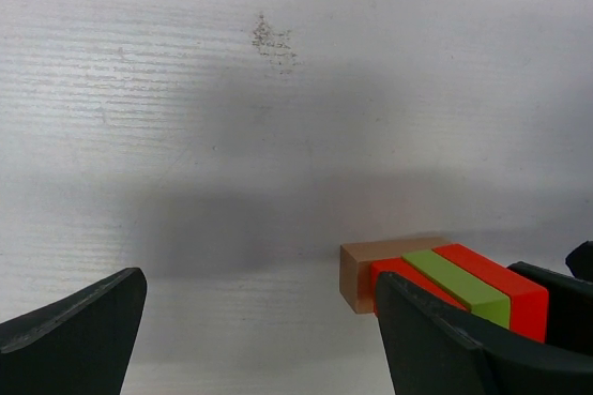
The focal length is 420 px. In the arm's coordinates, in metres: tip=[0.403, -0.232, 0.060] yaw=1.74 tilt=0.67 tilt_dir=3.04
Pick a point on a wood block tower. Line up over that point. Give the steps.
Wood block tower: at (440, 278)
Spot straight below the gripper: (245, 248)
Error right in the picture ≈ 0.060 m
Error up in the picture ≈ 0.002 m
Picture right, in the arm's axes = (cos(yaw), sin(yaw)) = (cos(1.74), sin(1.74)) = (-0.168, 0.986)
Picture up, in the arm's axes = (-sin(yaw), cos(yaw)) = (-0.986, -0.168)
Move = error right × picture right + error up × picture up = 0.060 × (-0.168, 0.986) + 0.002 × (-0.986, -0.168) = (-0.012, 0.059) m
Goal = tip + move = (0.403, -0.232) + (-0.012, 0.059) = (0.391, -0.173) m
Distance to move = √((-0.012)² + 0.059²) = 0.060 m
Lined up already (within 0.02 m)? 0.060 ≥ 0.02, so no
